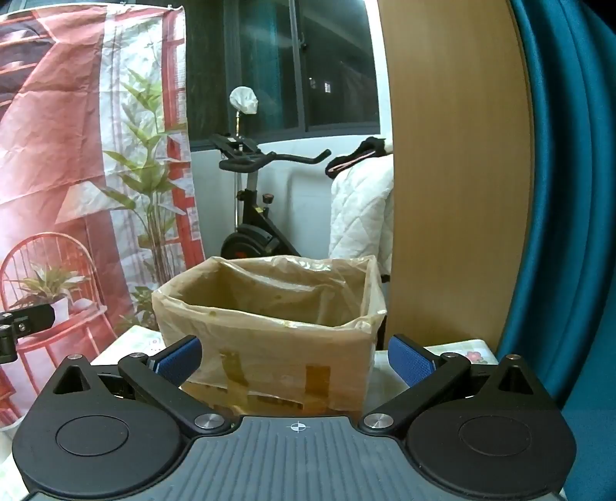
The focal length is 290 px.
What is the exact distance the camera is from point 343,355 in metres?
0.32

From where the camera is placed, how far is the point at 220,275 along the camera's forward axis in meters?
0.53

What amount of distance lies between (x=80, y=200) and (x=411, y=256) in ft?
3.62

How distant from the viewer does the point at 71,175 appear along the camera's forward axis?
2.456 feet

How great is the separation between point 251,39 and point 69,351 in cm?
224.9

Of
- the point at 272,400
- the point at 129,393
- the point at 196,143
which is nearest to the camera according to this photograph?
the point at 129,393

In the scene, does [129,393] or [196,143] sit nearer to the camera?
[129,393]

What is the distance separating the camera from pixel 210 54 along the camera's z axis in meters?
1.61

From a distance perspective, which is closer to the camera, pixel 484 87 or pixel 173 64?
pixel 484 87

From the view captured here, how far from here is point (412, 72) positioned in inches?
19.87

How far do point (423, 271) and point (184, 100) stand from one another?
117.8 centimetres

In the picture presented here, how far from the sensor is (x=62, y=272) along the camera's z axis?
0.79 m

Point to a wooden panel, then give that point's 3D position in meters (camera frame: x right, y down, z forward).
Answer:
[454, 174], at (0.344, -0.212, 0.550)

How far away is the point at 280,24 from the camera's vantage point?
1440 mm

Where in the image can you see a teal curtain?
(570, 193)

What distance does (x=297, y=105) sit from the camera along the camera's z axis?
1.60 metres

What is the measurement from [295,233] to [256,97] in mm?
1038

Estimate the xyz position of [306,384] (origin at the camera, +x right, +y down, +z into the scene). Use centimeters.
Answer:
(0.9, 14.5, 34.6)

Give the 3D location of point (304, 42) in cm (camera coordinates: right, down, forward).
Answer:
(2.9, -142.2, 140.6)
